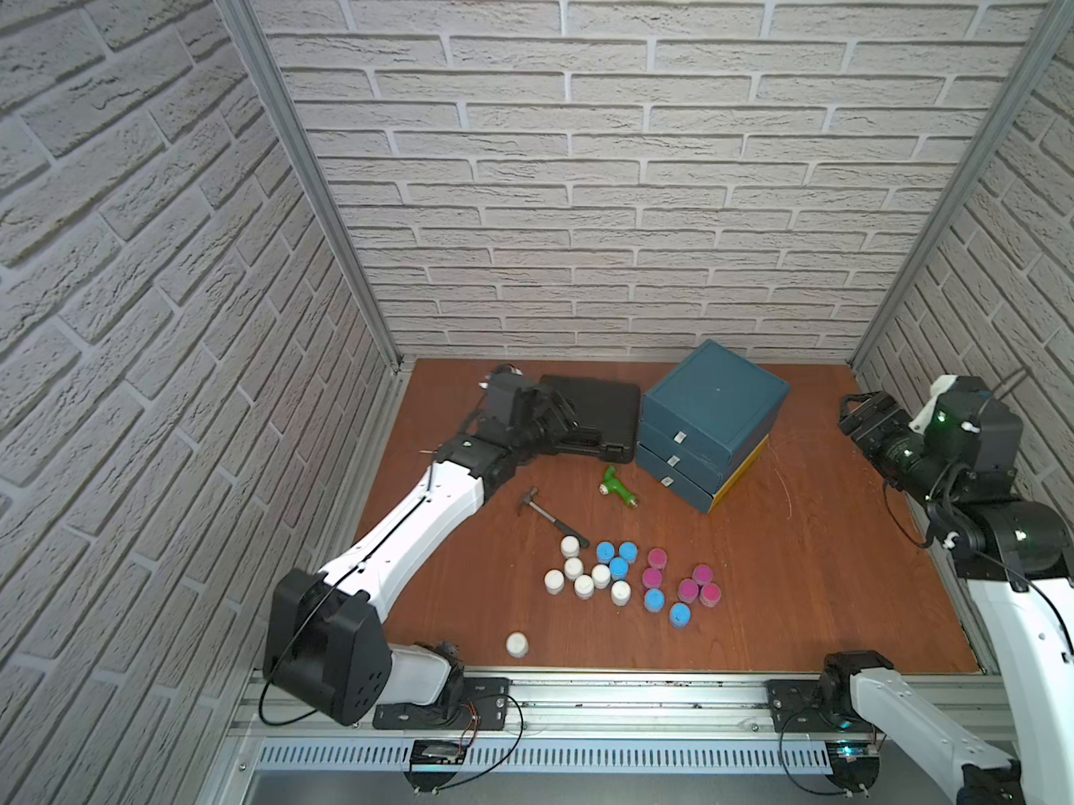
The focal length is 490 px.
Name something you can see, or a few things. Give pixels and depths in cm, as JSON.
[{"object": "black plastic tool case", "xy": [568, 414], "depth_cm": 74.9}]
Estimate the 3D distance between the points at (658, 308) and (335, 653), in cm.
93.5
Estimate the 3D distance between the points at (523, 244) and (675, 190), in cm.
32.8
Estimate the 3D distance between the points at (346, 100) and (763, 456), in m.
1.023
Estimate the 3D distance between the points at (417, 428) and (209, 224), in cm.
54.2
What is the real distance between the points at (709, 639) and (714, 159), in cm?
84.8
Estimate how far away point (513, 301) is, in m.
1.138
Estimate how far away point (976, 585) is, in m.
0.431
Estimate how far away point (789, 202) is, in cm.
94.6
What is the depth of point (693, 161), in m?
0.890
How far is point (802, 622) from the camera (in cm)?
84.2
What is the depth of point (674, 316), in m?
1.177
